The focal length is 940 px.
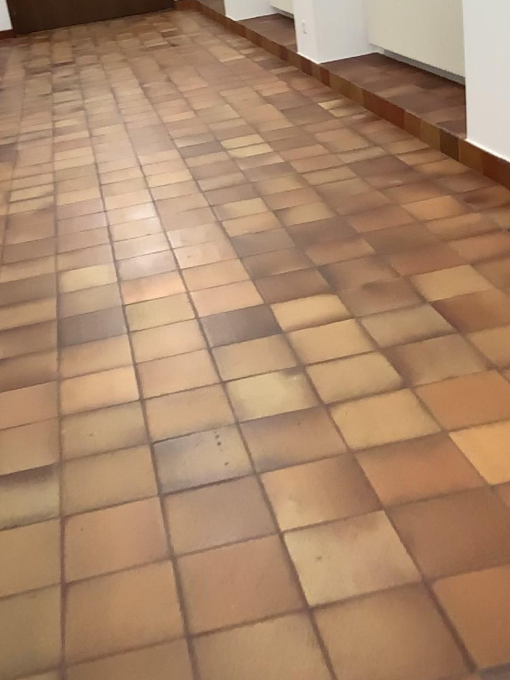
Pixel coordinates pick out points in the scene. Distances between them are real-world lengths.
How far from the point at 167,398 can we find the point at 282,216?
1.55 metres

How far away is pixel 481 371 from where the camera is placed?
8.76 ft

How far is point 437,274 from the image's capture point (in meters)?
3.32

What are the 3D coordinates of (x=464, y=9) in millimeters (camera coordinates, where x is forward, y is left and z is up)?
(4082, -910, 1440)

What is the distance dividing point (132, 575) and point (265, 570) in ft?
0.96

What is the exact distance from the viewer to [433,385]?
2.64 meters

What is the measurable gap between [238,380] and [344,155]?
92.5 inches

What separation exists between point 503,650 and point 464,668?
0.28 ft

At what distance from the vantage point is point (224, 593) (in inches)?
78.5

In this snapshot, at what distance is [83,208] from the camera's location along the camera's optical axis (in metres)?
4.58

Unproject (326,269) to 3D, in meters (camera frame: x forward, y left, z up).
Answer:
(3.50, -0.27, 0.26)

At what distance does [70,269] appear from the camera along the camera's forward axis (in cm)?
386

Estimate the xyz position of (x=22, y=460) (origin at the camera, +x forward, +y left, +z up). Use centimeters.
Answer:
(257, 64, -33)

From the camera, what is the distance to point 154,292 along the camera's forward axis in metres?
3.53

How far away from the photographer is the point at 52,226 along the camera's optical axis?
4.40 metres

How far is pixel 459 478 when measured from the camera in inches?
88.8
